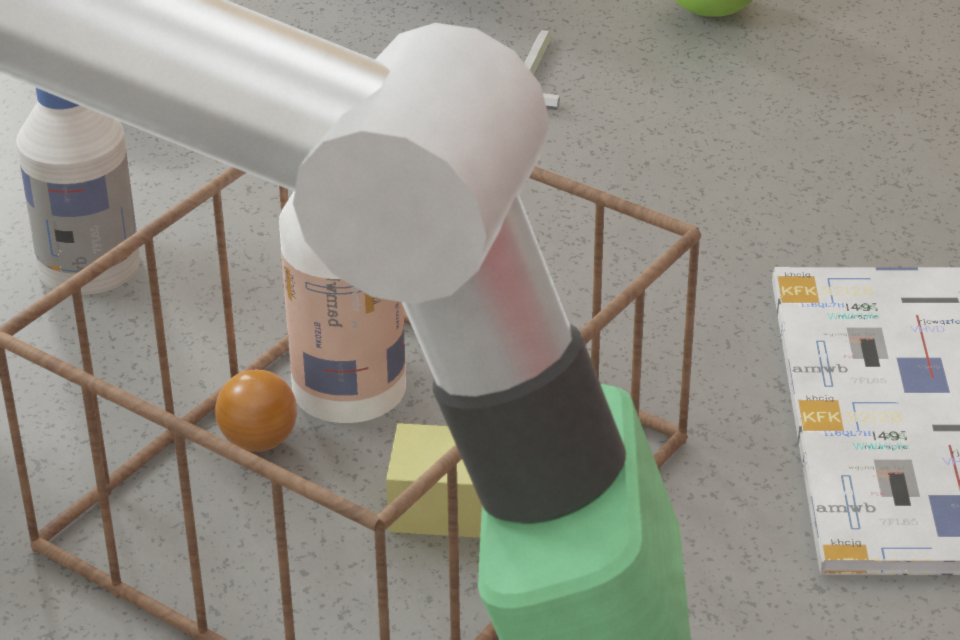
Operator: I want to know how far the ball near (x=256, y=410) is from pixel (x=642, y=413). Measure in m.
Robot: 0.205 m.
Operator: Looking at this photo, would you say pixel (x=740, y=25) is nearer to the camera than pixel (x=866, y=533)?
Robot: No.
Operator: Can you estimate how far pixel (x=832, y=235) is from the bottle near (x=76, y=191)? Measure in m.
Robot: 0.445 m.
Operator: What is the distance between the camera and the bottle near (x=76, y=191)? Measure in m.
Robot: 1.187 m.
Operator: So how far away from us is the ball near (x=256, y=410) in this picture? Measure in m.
Robot: 1.091 m.
Operator: Pixel (x=642, y=413) is how far from the camera? Measure in m.
Robot: 1.129 m.
Operator: Taking pixel (x=206, y=144) as the reference, how far behind it is pixel (x=832, y=235) in depth? Measure in m.
Robot: 0.643 m.
